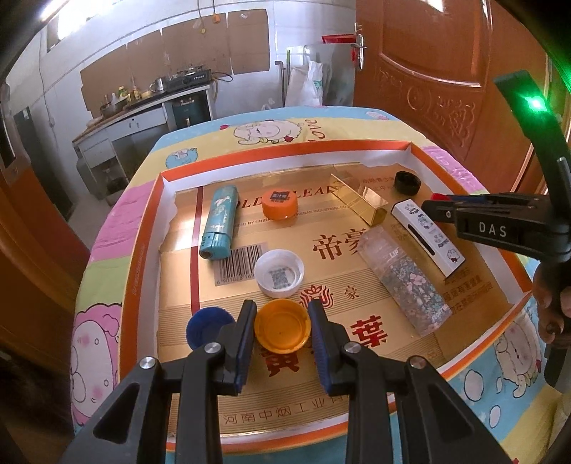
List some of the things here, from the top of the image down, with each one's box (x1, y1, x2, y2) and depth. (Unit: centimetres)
- white plastic bag: [285, 60, 323, 107]; 108.2 cm
- black gas stove: [165, 67, 212, 93]; 101.7 cm
- gold box: [330, 170, 389, 226]; 16.2 cm
- black bottle cap: [394, 171, 422, 196]; 19.5 cm
- teal lighter: [199, 185, 238, 260]; 14.6 cm
- orange bottle cap: [262, 189, 298, 220]; 17.0 cm
- white rectangular box: [391, 199, 465, 277]; 13.9 cm
- blue bottle cap: [199, 232, 231, 260]; 14.5 cm
- white bottle cap: [254, 249, 304, 298]; 13.4 cm
- blue bottle cap: [186, 307, 235, 350]; 11.2 cm

